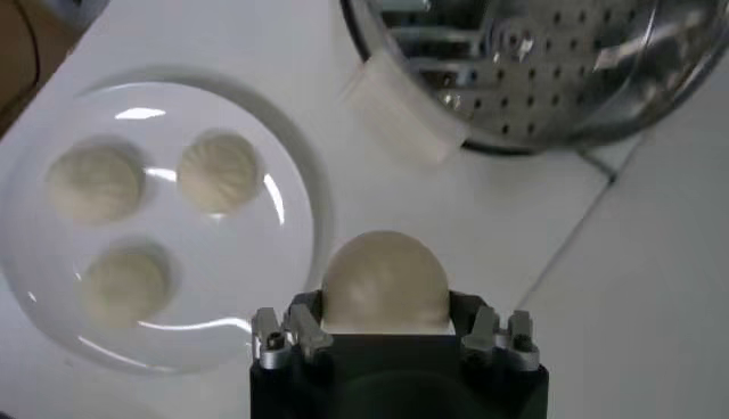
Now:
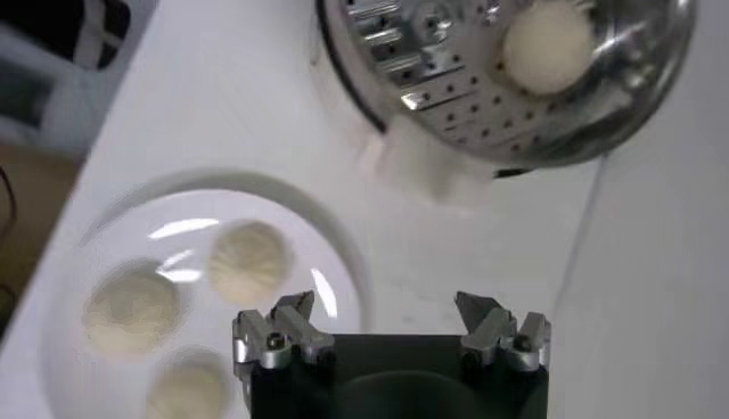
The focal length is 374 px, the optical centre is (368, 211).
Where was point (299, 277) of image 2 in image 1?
[263, 198]
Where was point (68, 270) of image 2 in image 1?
[41, 125]
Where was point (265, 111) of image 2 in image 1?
[273, 26]
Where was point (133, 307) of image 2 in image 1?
[92, 177]
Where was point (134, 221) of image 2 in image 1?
[116, 97]
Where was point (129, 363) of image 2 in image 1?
[82, 233]
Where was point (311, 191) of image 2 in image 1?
[297, 120]
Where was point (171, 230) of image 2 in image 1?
[150, 117]
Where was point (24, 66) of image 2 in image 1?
out of view
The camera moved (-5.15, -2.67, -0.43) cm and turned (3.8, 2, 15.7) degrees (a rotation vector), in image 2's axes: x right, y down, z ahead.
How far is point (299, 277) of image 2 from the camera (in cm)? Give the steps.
Same point in image 1: (263, 198)
Lens distortion: small
Corrected for the turn = (263, 198) rotated by (-3.8, -2, -15.7) degrees = (252, 254)
Shift in x = 252 − 299 = -47 px
Pixels from centre = 252 − 368 = -116 px
Depth = (focal length × move right − pixels from centre × move ahead) ÷ shift = (374 × (-5.15) − (-116) × (-0.43)) ÷ (-47) = (-1926.1 − 49.88) ÷ (-47) = -1975.98 ÷ (-47) = 42.0 cm
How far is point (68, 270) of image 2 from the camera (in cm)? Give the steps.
Same point in image 1: (41, 125)
Lens distortion: small
Corrected for the turn = (41, 125) rotated by (-3.8, -2, -15.7) degrees = (11, 244)
Shift in x = 11 − 68 = -57 px
Pixels from centre = 11 − 368 = -357 px
Depth = (focal length × move right − pixels from centre × move ahead) ÷ shift = (374 × (-5.15) − (-357) × (-0.43)) ÷ (-57) = (-1926.1 − 153.51) ÷ (-57) = -2079.61 ÷ (-57) = 36.5 cm
